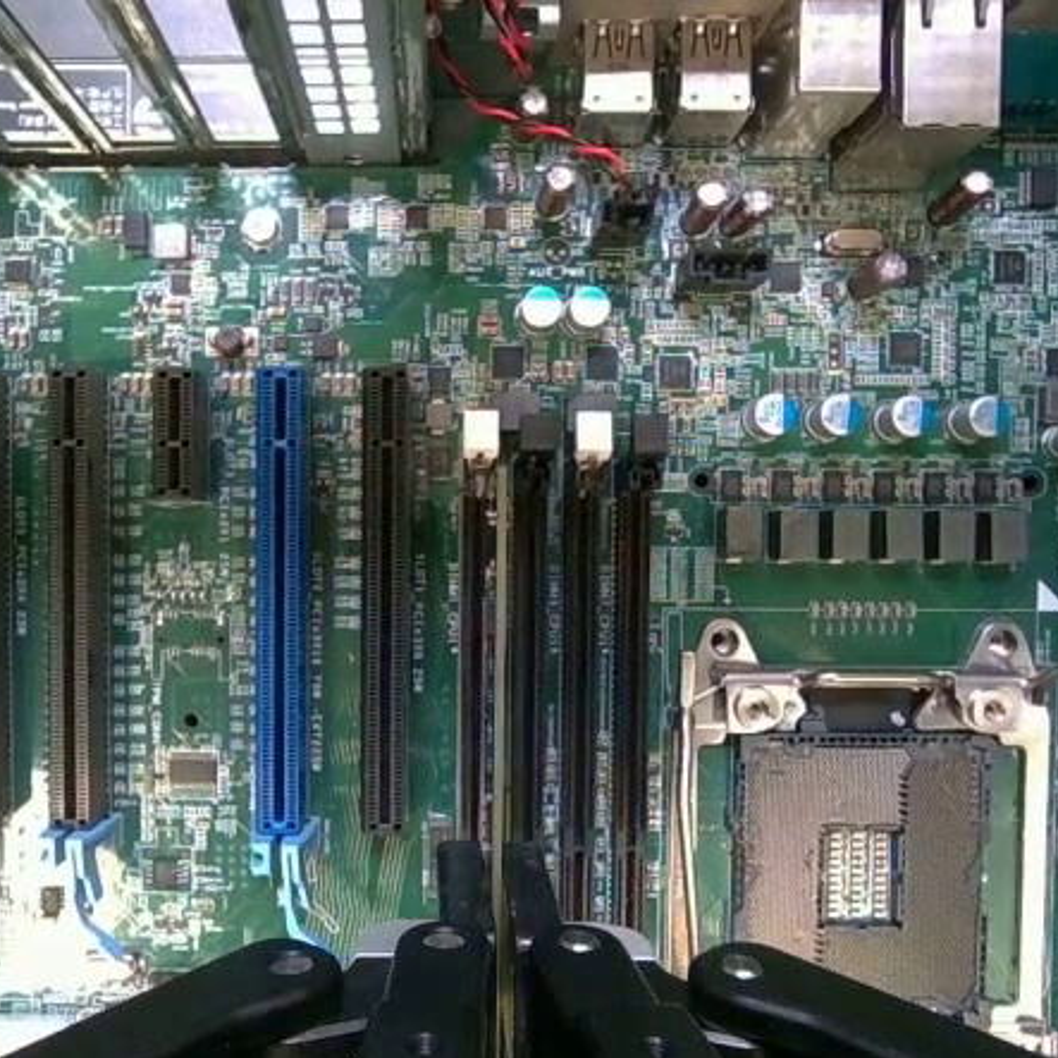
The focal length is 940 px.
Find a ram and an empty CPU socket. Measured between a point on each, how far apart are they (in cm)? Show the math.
Ram: at (507, 717), depth ~ 18.7 cm
Empty CPU socket: at (860, 837), depth ~ 18.7 cm
Gap across the image ~ 7.5 cm
Depth gap = 18.7 - 18.7 = 0.0 cm
Distance = sqrt(gap across the image**2 + depth gap**2) = sqrt(7.5**2 + 0.0**2) = 7.5 cm
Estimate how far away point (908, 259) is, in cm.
18.6
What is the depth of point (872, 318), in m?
0.187
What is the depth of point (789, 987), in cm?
9.8
